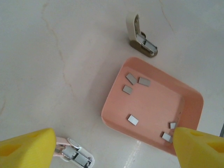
Q1. What forward distance along the gripper's axis separates the fingertips from the pink tray @ x=157, y=105, in meters? Tell me briefly.
A1. Close to 0.173 m.

Q2. How far forward until the jaws are level with the staples @ x=133, y=120, in meters? Tell me briefly.
A2. Estimated 0.142 m.

Q3. how far is the pink tray @ x=157, y=105 off the gripper centerline, left or right, in meters? Tell me briefly.
A3. 0.093 m right or so.

